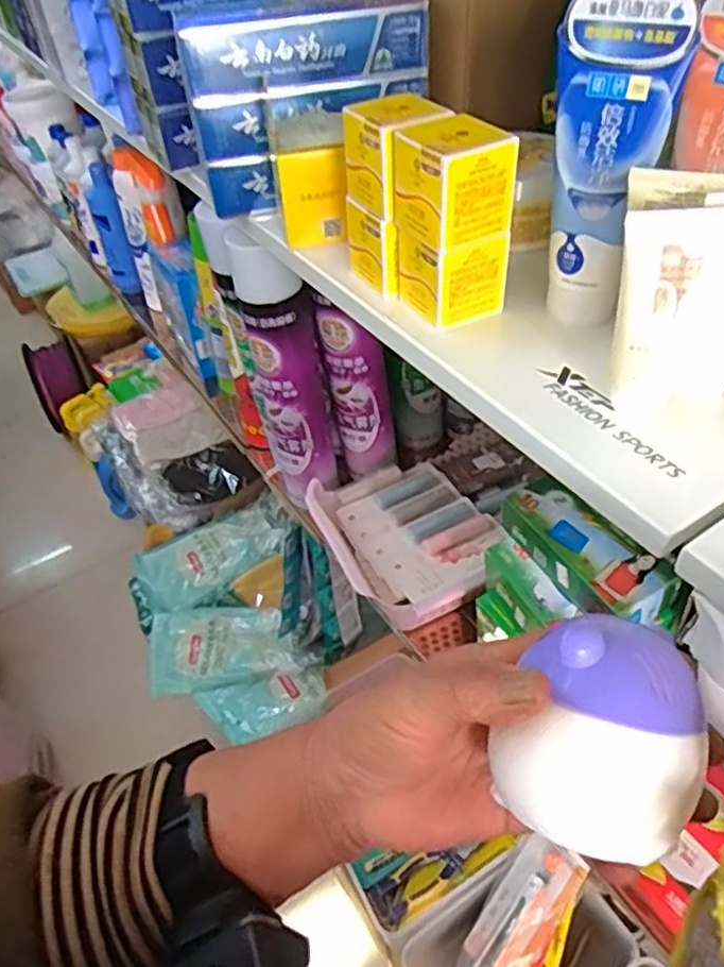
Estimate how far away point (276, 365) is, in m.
0.70
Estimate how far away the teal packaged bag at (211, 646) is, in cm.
127.8
